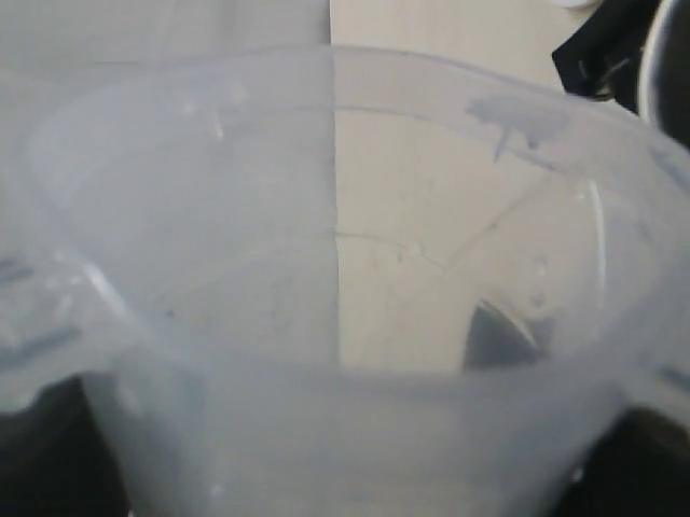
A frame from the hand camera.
[request] From the camera, how far is pixel (521,82)? No need to be exact.
[reply] Its depth is about 0.29 m.
[request] How far into the scene is pixel (494,45), counting from the camera? No need to be exact.
[reply] It's about 0.31 m away.
[request] Camera distance of pixel (41,74)? No need to be exact.
[reply] Approximately 0.42 m.
[request] At what distance from the camera does pixel (297,40) appear? No need to be exact.
[reply] 0.54 m from the camera.
[request] Distance from pixel (86,75) to pixel (494,45)? No need to be exact.
[reply] Somewhere around 0.32 m.
[request] Please compute the straight-line distance between pixel (521,82) and pixel (206,54). No need to be exact.
[reply] Looks like 0.31 m.
